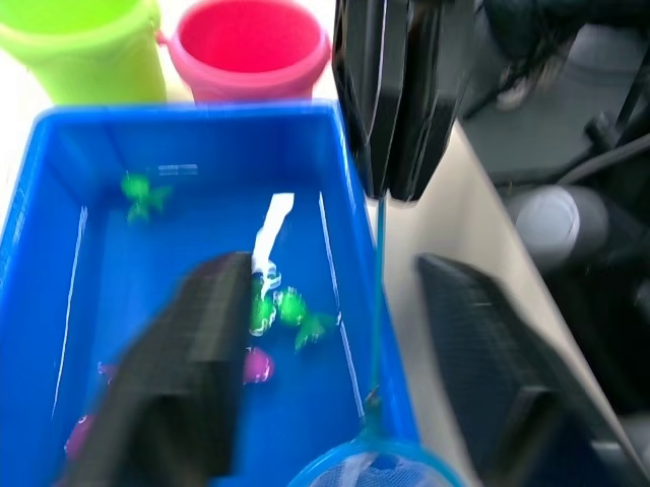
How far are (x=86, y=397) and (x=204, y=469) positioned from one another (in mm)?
187

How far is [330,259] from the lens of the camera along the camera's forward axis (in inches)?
10.26

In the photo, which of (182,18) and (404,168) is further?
(182,18)

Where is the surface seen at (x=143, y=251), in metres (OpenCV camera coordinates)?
(-0.118, 0.005, 0.261)

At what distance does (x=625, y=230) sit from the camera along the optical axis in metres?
0.38

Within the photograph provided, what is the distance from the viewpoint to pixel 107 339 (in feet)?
0.76

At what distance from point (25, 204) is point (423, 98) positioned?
213 mm

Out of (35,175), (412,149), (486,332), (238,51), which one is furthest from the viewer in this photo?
(238,51)

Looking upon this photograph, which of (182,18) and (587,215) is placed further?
(587,215)

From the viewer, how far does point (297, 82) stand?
262 mm

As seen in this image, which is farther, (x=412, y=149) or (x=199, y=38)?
(x=199, y=38)

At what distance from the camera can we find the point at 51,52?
25.2 centimetres

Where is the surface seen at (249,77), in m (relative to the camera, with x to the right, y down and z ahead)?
(-0.047, -0.107, 0.255)

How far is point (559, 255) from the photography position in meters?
0.40

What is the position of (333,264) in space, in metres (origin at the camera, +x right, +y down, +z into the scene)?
(0.007, 0.013, 0.258)

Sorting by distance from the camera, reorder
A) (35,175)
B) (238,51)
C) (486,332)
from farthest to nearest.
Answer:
1. (238,51)
2. (35,175)
3. (486,332)

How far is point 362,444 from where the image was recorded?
11.4 centimetres

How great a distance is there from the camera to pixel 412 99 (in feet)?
0.31

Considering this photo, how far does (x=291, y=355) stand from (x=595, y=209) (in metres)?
0.35

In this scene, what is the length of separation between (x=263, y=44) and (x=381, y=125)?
260 millimetres

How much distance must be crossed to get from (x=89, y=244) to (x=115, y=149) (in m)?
0.06

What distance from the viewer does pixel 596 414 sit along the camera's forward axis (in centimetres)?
5.7

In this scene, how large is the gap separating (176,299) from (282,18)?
0.29 m
